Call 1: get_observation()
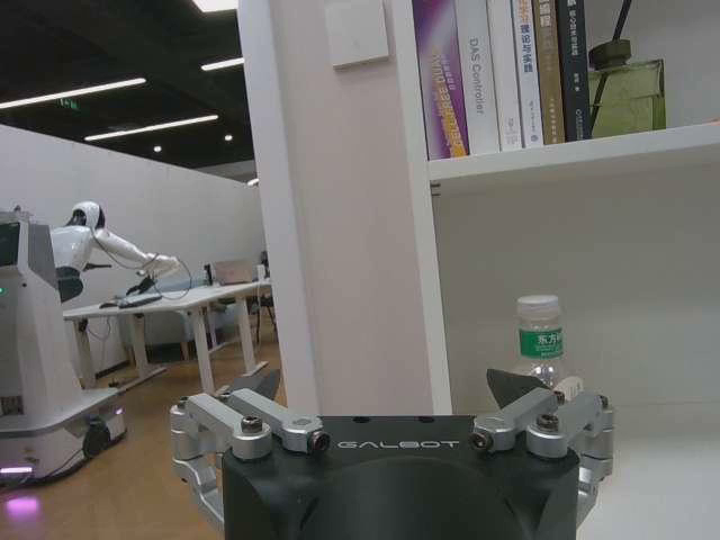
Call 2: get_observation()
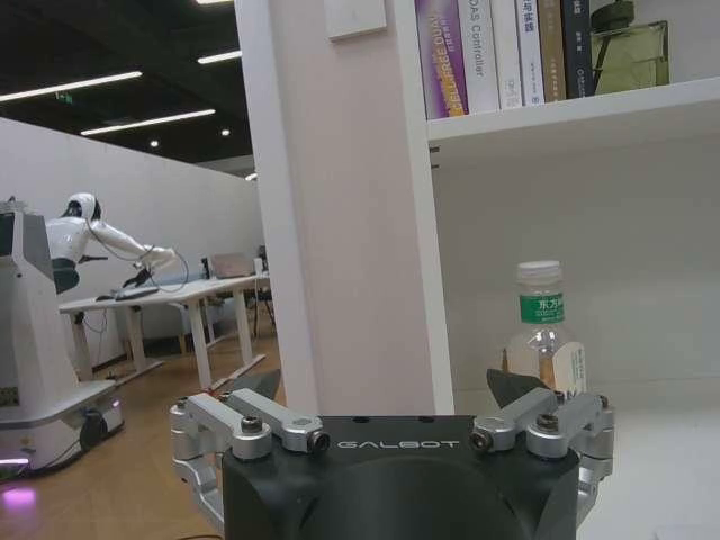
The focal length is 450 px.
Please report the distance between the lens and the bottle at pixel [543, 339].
Its depth is about 16.4 inches.
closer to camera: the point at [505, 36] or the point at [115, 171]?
The point at [505, 36] is nearer the lens.
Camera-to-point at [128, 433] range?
The camera is 100.7 inches from the point at [128, 433].
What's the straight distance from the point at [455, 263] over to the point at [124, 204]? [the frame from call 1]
I'd say 181.3 inches.
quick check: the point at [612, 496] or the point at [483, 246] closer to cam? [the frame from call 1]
Going with the point at [612, 496].
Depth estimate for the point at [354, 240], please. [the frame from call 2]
I'd estimate 26.6 inches.
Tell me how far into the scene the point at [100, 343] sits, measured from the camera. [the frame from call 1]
Roughly 156.9 inches from the viewpoint.
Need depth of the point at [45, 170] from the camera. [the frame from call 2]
It's about 144.2 inches away.
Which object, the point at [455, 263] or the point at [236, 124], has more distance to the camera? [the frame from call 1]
The point at [236, 124] is more distant.
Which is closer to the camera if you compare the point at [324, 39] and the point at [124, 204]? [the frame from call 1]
The point at [324, 39], it seems.
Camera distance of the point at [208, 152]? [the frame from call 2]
It's about 266.5 inches away.
